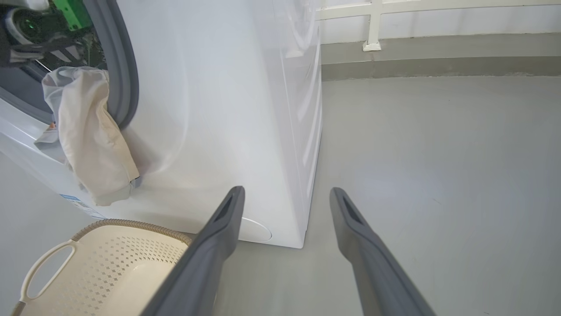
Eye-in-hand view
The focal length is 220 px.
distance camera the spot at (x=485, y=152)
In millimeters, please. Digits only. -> 495
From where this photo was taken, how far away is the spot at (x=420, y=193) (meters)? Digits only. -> 0.46
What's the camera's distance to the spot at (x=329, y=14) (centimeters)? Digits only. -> 77
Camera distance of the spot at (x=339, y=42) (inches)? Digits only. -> 36
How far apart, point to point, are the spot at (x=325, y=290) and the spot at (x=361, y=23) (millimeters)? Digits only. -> 918
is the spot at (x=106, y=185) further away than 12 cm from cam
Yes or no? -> yes
